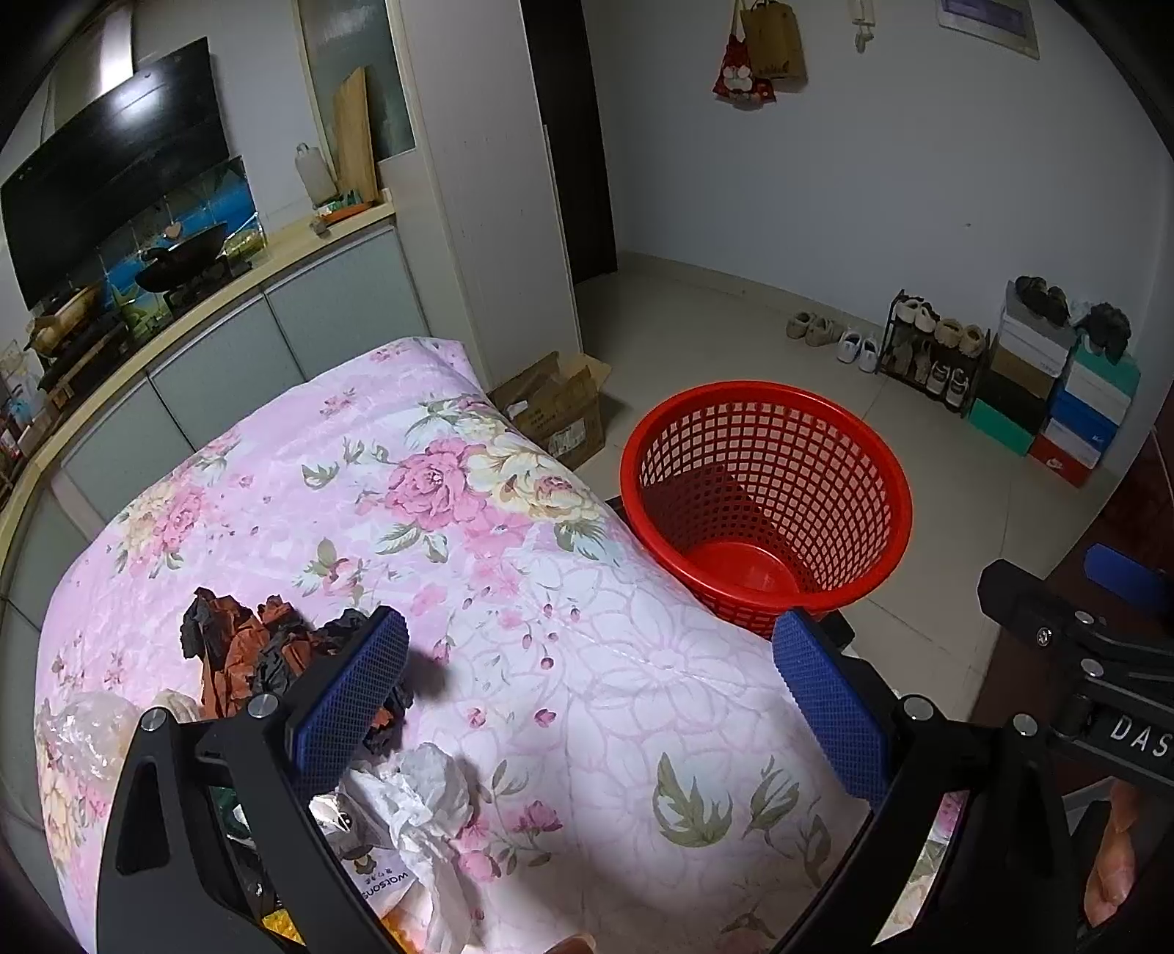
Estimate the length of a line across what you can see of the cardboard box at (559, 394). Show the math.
Physical size ≈ 29.0 cm
Edges: (532, 365), (604, 440)
Size in the image = √((604 - 532)² + (440 - 365)²) = 104 px
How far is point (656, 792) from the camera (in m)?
0.152
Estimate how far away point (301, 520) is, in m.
0.286
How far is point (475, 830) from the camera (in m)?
0.145
